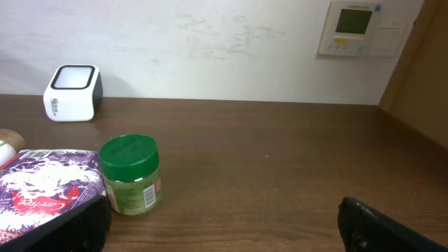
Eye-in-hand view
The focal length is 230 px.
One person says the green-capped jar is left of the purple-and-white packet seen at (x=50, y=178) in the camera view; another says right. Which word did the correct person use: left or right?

Right.

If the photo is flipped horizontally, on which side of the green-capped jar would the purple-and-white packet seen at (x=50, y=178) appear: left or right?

Right.

